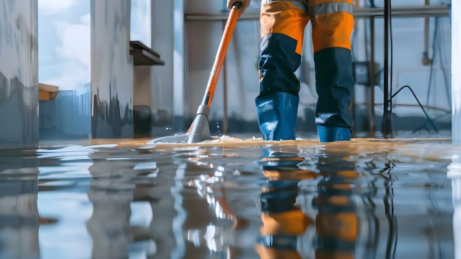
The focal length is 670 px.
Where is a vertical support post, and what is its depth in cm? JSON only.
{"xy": [372, 81], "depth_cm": 479.0}
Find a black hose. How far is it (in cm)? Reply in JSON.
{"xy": [418, 104], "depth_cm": 477.4}
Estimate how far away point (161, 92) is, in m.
4.729
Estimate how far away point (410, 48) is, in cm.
479.8
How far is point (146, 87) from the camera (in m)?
4.568
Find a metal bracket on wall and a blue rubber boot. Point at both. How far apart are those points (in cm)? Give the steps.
Metal bracket on wall: pixel (144, 54), depth ~ 410.3 cm
Blue rubber boot: pixel (277, 115), depth ~ 303.9 cm
Difference in the image plane ~ 83.9 cm
Depth difference = 410.3 - 303.9 = 106.4 cm
Straight-line distance = sqrt(difference in the image plane**2 + depth difference**2) = sqrt(83.9**2 + 106.4**2) = 135.5 cm
